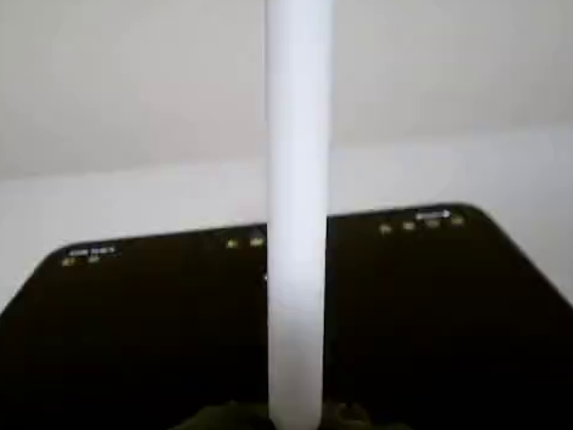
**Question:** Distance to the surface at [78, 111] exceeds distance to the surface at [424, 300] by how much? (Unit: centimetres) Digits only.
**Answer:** 15.4

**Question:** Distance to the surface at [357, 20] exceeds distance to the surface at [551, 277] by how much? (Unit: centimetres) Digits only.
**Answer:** 12.8

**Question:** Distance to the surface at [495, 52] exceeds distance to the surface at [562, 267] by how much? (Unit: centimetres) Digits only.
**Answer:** 13.8

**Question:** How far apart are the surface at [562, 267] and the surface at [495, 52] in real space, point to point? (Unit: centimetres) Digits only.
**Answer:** 19.2

